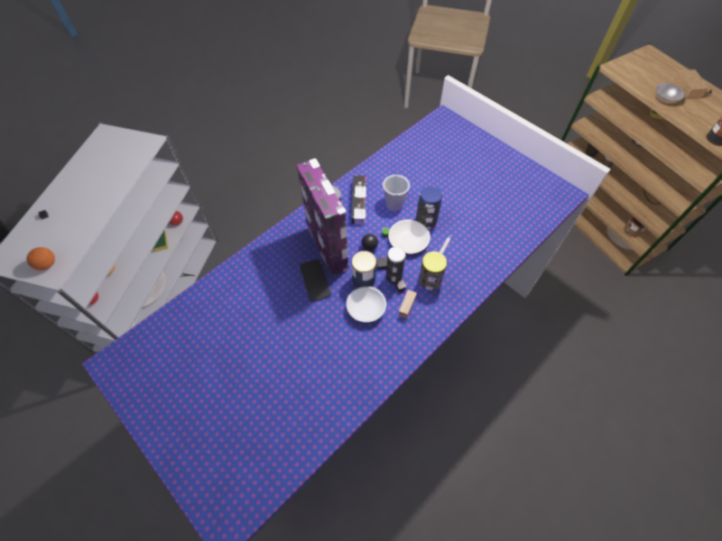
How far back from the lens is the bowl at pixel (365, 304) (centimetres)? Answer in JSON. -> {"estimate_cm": 137}
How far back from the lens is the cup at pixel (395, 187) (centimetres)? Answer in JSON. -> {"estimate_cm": 156}
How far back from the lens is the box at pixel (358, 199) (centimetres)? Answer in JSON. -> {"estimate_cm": 154}
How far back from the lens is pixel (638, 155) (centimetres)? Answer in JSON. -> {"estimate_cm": 210}
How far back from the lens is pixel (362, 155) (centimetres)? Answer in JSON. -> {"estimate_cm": 278}
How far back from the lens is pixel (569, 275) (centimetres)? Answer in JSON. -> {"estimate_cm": 233}
